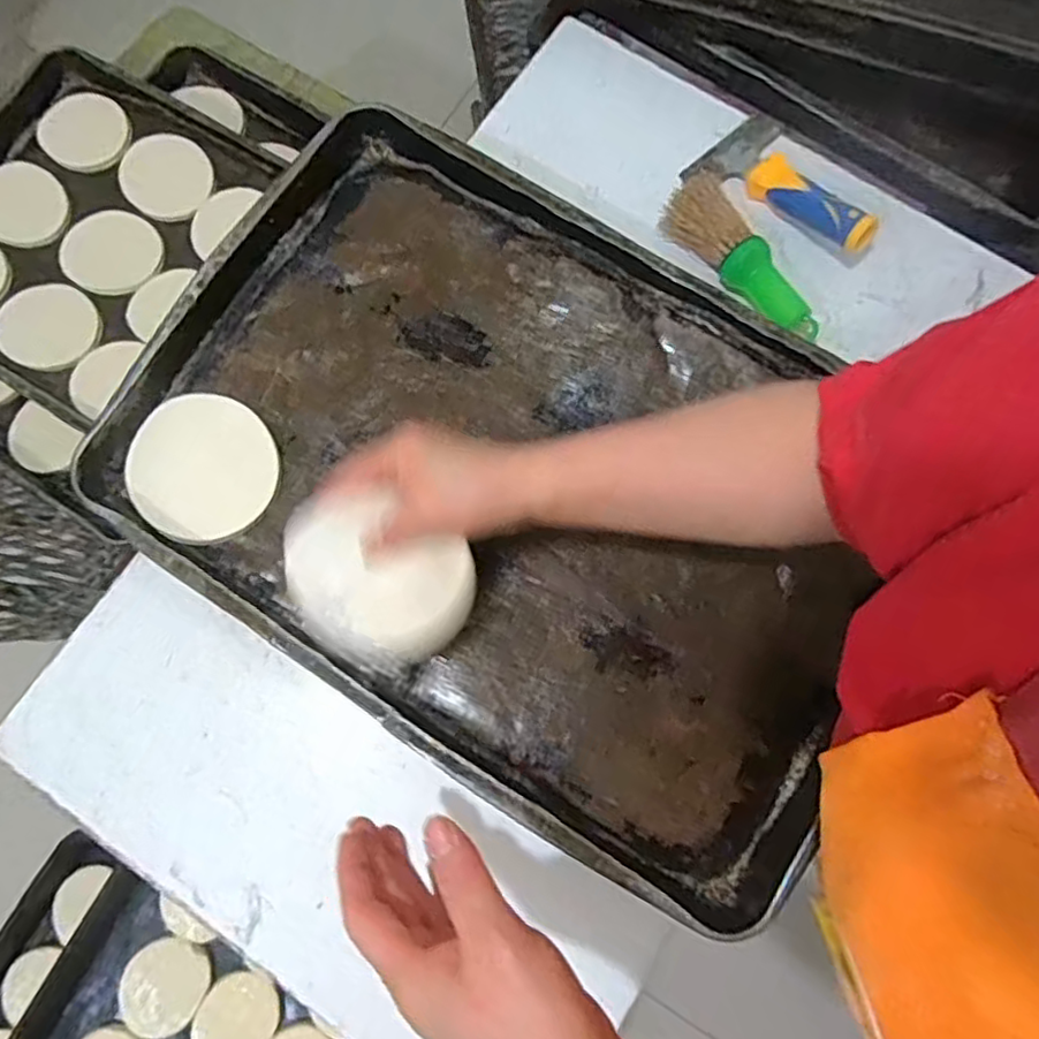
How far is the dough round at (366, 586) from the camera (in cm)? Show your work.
Endpoints: (284, 578), (476, 578)
Actual span ≈ 13.2 cm
Span in the image = 476 - 284 = 192 px
Focal length ≈ 710 px
Distance = focal length * actual span / span in the image = 710 * 13.2 / 192 = 48.8 cm
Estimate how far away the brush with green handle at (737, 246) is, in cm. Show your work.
Endpoints: (691, 176), (813, 341)
Actual span ≈ 16.7 cm
Span in the image = sqrt((813 - 691)^2 + (341 - 176)^2) = 205 px
Distance = focal length * actual span / span in the image = 710 * 16.7 / 205 = 57.8 cm
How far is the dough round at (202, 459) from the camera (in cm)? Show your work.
Endpoints: (124, 468), (280, 468)
Actual span ≈ 12.0 cm
Span in the image = 280 - 124 = 156 px
Distance = focal length * actual span / span in the image = 710 * 12.0 / 156 = 54.6 cm
